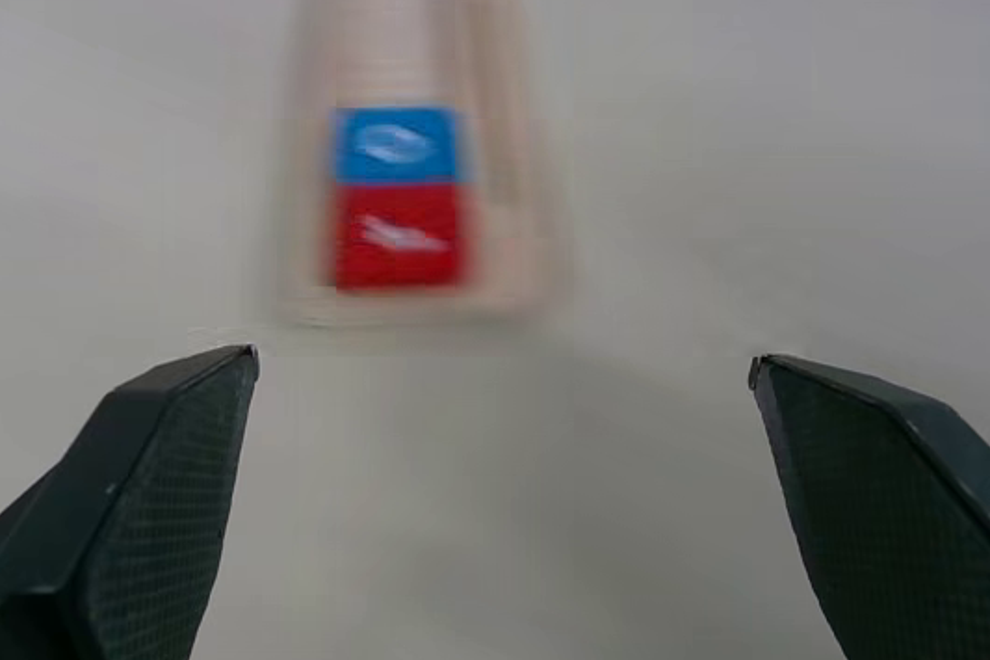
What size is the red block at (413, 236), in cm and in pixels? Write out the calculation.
Real size ≈ 3.4 cm
Opposite edges: (336, 238), (462, 235)
Apparent size = √((462 − 336)² + (238 − 235)²) = 126 px
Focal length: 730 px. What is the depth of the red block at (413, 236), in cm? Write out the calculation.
Distance = focal length × real size / apparent size = 730 × 3.4 / 126 = 19.7 cm
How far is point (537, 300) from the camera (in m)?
0.184
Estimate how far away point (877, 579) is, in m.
0.072
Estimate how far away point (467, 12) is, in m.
0.269
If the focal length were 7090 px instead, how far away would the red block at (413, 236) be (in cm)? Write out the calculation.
Distance = focal length × real size / apparent size = 7090 × 3.4 / 126 = 191.3 cm
